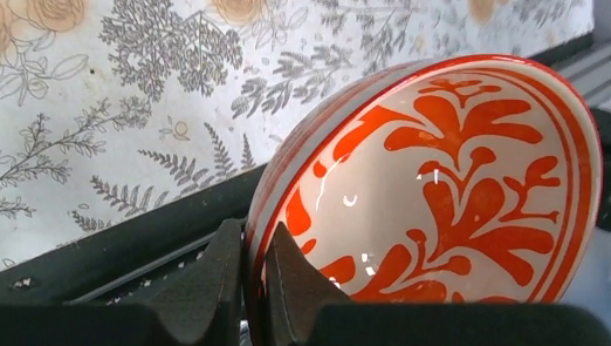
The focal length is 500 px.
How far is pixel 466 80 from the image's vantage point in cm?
14.9

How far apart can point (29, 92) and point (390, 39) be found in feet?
0.851

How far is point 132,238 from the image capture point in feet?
0.883

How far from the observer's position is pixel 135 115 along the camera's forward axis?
262 millimetres

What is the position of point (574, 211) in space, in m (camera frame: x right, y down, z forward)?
(0.083, 0.012, 0.163)

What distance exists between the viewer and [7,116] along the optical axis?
0.727 ft

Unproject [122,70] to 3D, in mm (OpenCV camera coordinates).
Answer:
(-96, -53, 255)

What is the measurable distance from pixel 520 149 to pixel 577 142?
0.017 meters

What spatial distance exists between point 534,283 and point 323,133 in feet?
0.341

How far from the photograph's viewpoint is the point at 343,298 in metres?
0.087

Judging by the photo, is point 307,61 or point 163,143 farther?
point 307,61

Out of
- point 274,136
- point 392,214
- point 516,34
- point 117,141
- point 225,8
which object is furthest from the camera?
point 516,34

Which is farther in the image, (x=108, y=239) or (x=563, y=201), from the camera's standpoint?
(x=108, y=239)

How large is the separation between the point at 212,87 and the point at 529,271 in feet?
0.631

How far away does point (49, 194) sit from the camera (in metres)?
0.237

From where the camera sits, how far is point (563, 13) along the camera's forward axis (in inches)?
22.08

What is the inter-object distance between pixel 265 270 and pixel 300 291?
18 millimetres

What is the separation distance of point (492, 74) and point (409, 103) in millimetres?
31

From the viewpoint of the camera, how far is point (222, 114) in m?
0.296

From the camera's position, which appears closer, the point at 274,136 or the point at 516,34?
the point at 274,136

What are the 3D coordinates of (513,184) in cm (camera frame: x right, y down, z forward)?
(6.9, 0.4, 17.3)

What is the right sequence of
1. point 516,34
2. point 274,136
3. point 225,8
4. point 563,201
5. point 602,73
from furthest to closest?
point 602,73
point 516,34
point 274,136
point 225,8
point 563,201

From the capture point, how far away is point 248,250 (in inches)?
4.54
